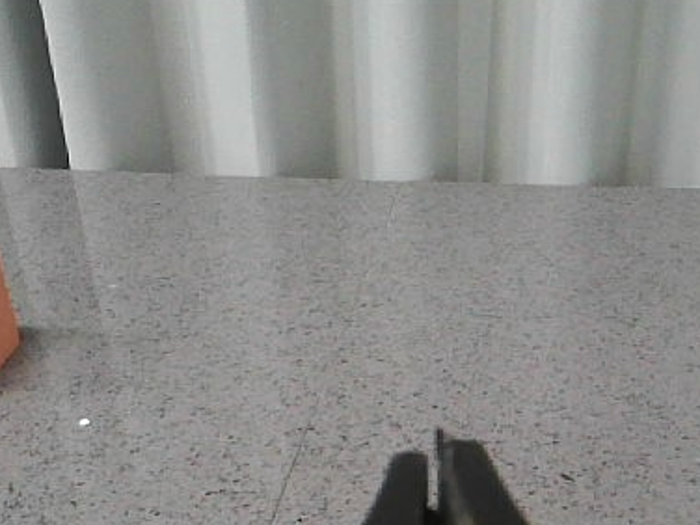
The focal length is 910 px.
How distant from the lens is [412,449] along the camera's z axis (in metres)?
0.422

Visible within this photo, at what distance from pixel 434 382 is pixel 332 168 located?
1.133 ft

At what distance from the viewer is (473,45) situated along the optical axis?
2.283 ft

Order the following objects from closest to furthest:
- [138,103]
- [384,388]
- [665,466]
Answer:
1. [665,466]
2. [384,388]
3. [138,103]

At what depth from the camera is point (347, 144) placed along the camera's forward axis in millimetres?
764

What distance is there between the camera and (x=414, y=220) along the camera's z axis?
65.8 centimetres

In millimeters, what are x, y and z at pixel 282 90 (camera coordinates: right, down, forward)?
(-53, -135, 728)

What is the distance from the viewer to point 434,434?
1.413 ft

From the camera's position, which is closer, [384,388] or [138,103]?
[384,388]

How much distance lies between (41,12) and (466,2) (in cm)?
34.7

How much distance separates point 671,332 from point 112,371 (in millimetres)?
306

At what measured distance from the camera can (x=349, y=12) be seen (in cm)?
71.3

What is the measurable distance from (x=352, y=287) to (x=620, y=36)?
290 mm

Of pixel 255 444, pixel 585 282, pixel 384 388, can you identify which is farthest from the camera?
pixel 585 282

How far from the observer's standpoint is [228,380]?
1.581 ft

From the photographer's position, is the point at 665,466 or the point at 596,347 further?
the point at 596,347

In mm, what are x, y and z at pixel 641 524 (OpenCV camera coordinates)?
(120, 108, 370)

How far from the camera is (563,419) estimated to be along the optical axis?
0.437 metres

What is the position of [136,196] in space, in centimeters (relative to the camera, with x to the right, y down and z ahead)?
(-16.3, -5.1, 72.2)

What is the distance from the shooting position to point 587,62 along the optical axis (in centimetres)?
66.9

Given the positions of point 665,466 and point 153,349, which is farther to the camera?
point 153,349

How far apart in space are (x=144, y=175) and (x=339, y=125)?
0.535 ft

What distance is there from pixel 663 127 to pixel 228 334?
391 mm
